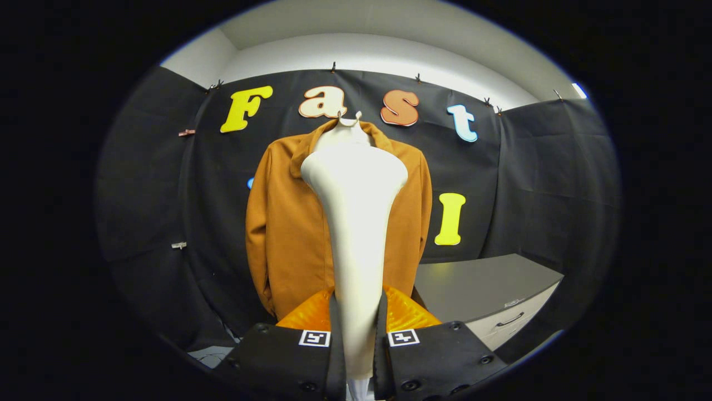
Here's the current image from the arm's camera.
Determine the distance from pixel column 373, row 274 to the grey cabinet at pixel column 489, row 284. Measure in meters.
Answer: 0.460
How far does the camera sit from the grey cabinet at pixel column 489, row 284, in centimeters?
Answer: 35.6
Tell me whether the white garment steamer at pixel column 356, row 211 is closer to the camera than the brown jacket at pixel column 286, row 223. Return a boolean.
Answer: True
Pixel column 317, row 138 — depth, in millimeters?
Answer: 366
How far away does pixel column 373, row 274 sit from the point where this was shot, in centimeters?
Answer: 10.9
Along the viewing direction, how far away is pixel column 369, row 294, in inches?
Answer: 4.1
